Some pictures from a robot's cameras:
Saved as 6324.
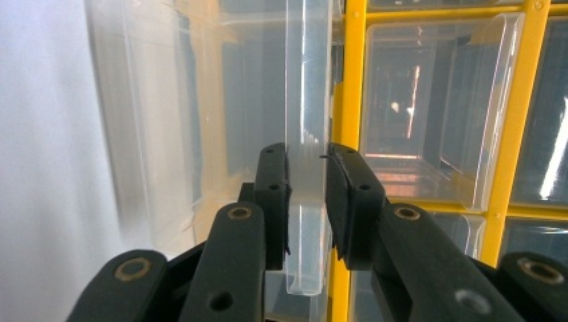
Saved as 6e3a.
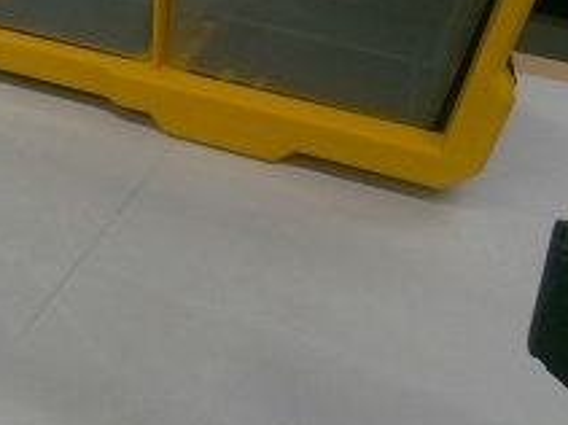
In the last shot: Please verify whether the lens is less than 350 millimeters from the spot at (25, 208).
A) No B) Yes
B) Yes

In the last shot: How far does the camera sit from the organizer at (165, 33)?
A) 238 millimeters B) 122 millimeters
A) 238 millimeters

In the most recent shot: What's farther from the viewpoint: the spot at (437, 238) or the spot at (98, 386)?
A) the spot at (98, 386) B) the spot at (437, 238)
B) the spot at (437, 238)

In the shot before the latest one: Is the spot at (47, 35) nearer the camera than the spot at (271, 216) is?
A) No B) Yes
A) No

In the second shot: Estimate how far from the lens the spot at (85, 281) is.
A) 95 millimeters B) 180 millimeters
B) 180 millimeters

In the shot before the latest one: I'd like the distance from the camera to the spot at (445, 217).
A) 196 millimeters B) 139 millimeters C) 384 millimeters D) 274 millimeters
A) 196 millimeters

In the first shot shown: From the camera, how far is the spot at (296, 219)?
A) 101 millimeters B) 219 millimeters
A) 101 millimeters

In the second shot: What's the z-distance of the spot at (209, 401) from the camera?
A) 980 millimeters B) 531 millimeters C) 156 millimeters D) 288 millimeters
C) 156 millimeters

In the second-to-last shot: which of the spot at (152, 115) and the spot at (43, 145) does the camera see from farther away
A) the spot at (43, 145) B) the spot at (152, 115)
B) the spot at (152, 115)

